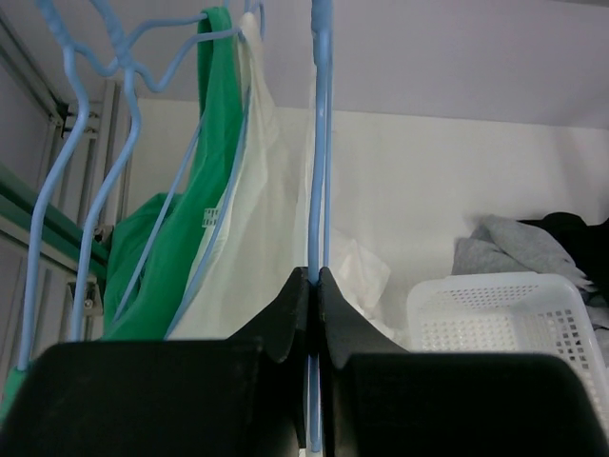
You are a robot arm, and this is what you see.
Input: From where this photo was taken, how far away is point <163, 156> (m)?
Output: 0.597 m.
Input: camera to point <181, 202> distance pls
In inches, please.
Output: 10.8 in.
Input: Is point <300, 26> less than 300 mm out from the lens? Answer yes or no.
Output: No.
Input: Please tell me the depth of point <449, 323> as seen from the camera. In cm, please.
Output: 58.0 cm.
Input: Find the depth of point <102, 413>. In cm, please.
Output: 3.0 cm.
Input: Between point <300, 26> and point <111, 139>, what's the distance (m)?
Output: 0.334 m.
